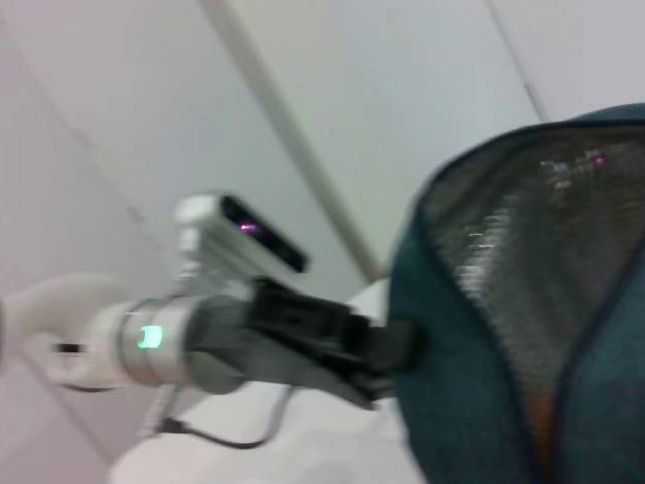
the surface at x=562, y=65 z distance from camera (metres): 0.529
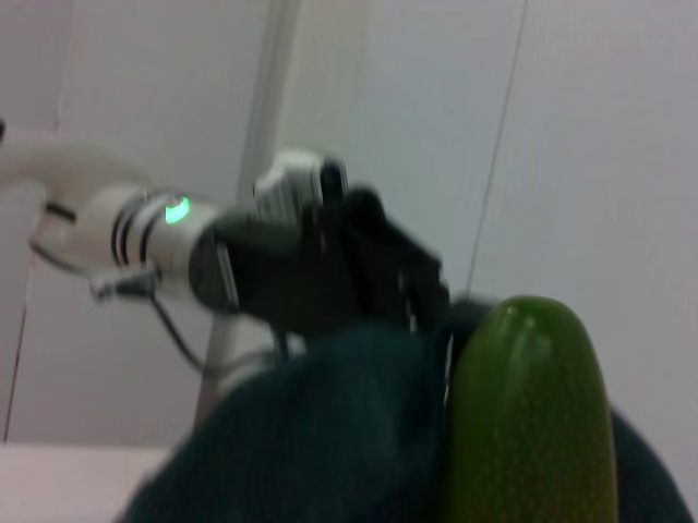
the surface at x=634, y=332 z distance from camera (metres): 0.446
